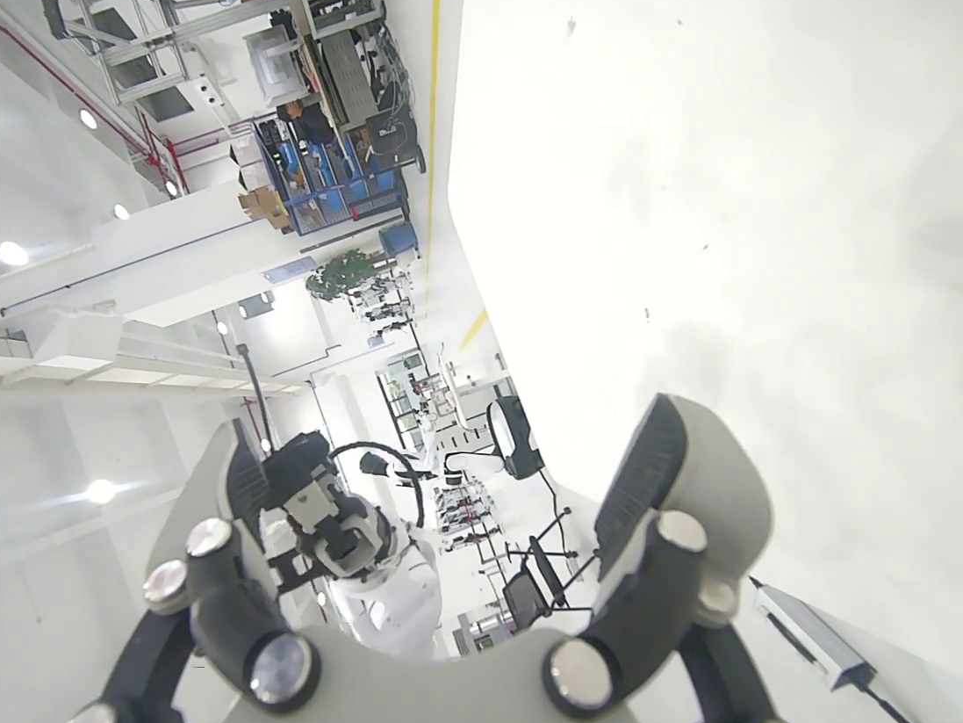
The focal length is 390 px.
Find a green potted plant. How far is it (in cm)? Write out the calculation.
Location: (339, 274)
Edges: (311, 294), (370, 256)
Size in pixels = √((370 − 311)² + (294 − 256)²) = 70 px
Physical size ≈ 113.9 cm
Depth = focal length × physical size / size in pixels = 390 × 113.9 / 70 = 634.6 cm
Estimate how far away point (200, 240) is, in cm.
541.5
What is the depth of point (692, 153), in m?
0.21
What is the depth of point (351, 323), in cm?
736.1
